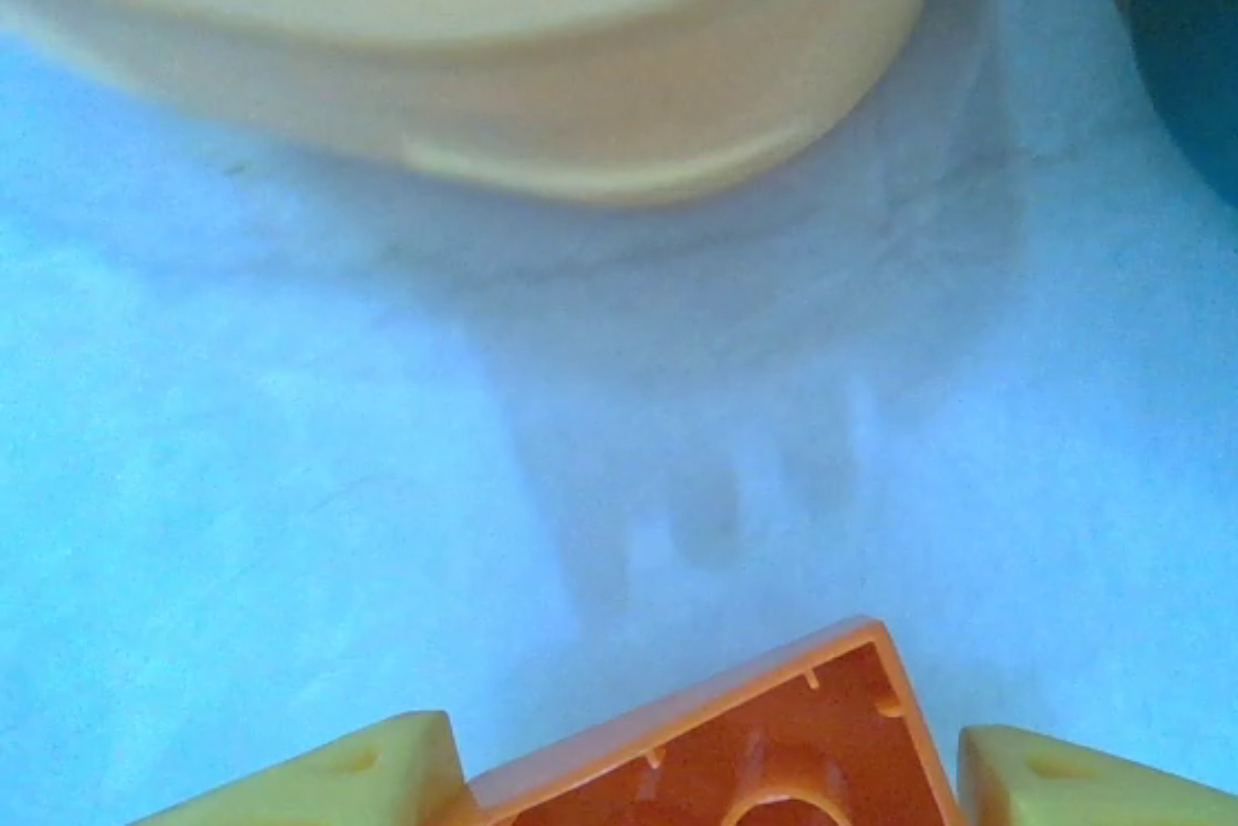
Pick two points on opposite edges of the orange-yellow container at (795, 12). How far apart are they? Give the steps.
Physical size ≈ 12.2 cm
Edges: (58, 54), (895, 54)
Size in pixels = 895 - 58 = 837 px
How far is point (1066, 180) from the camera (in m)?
0.115
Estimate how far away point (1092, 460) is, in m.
0.112
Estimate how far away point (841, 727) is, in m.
0.078
